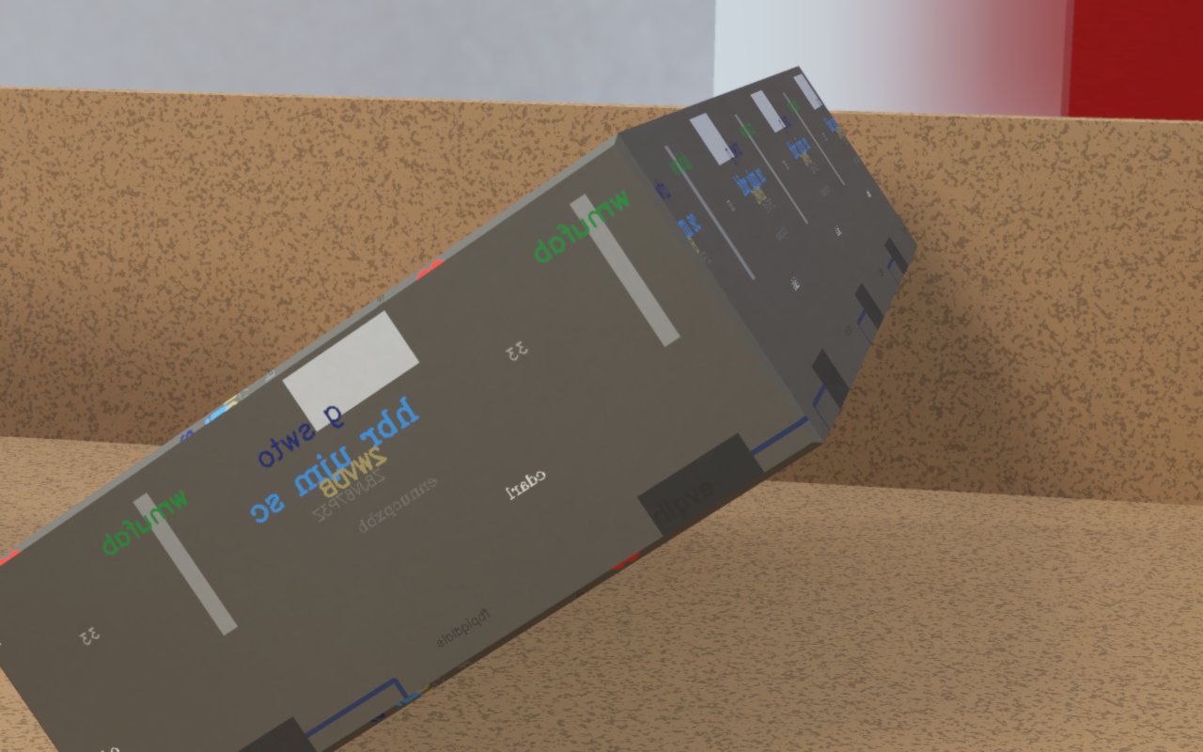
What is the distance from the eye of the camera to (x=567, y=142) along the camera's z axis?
45.0 centimetres

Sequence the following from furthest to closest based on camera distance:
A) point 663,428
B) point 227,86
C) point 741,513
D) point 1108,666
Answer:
point 227,86, point 741,513, point 1108,666, point 663,428

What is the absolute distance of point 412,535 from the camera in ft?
0.789

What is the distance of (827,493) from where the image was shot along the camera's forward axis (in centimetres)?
44.4

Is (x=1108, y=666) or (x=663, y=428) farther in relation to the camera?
(x=1108, y=666)

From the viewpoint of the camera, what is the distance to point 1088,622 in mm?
359

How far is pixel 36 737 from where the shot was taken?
0.297m

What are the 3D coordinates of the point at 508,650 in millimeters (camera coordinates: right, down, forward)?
(-14, 40, 338)

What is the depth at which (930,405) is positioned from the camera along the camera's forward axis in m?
0.445

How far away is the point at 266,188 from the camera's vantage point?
46.3 centimetres

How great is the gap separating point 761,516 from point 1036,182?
0.082 meters

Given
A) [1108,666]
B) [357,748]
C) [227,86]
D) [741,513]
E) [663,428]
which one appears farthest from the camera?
[227,86]

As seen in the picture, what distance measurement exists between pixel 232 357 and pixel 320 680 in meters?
0.232

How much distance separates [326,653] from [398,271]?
0.729ft

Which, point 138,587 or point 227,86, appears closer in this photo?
point 138,587

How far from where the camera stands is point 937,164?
0.437m

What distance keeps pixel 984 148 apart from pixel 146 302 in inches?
6.73

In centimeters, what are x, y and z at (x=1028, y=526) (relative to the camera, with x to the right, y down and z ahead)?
(7.7, 2.7, 42.0)

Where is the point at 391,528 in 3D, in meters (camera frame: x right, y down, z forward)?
(-0.022, 0.016, 0.241)

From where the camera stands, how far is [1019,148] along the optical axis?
0.434 meters

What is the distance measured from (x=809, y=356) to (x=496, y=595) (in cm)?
4.3

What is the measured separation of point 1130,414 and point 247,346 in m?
0.175

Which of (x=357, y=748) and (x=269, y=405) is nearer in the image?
(x=269, y=405)
